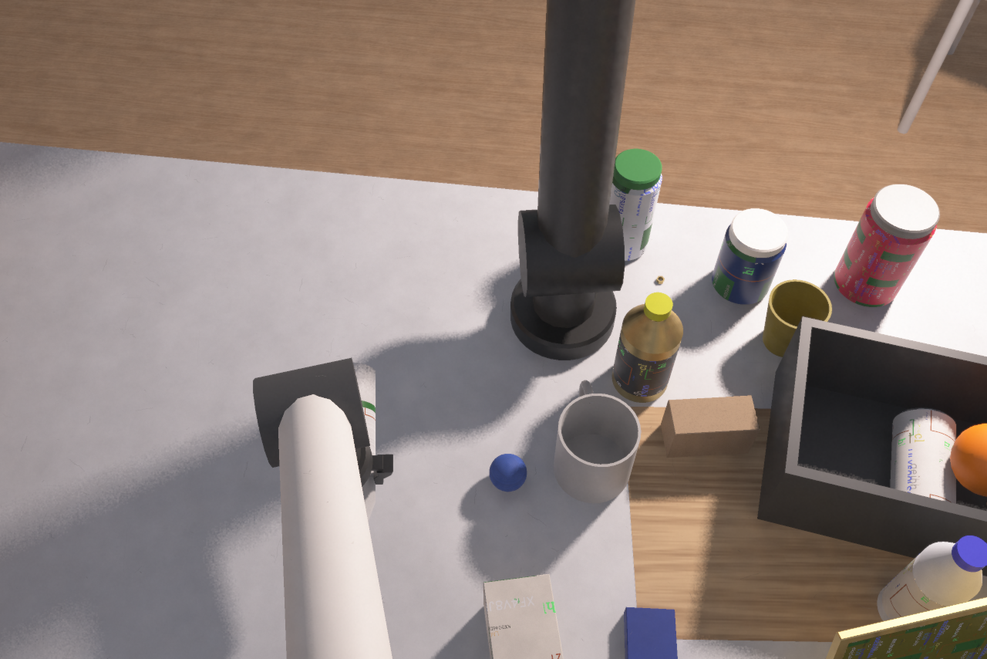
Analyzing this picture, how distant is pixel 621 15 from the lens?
2.633ft

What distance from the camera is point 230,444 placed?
1093mm

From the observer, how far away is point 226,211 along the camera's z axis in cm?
129.4

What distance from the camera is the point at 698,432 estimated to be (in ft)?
3.394

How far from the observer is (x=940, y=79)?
8.514 feet

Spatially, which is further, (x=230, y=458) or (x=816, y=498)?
(x=230, y=458)

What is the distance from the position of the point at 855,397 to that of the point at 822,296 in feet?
0.424

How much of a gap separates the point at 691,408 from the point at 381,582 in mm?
394

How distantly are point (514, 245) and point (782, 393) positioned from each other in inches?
16.04

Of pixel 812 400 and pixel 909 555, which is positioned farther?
pixel 812 400

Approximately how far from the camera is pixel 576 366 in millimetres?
1153

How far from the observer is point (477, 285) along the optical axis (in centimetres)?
122.3

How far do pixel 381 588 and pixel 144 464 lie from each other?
12.62 inches

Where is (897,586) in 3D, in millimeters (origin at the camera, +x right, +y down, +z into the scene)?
(408, 259, 937)

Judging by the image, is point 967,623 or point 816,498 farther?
point 816,498

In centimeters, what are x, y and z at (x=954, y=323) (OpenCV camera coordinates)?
(59.2, -0.7, 118.9)

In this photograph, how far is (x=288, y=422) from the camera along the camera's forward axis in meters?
0.677
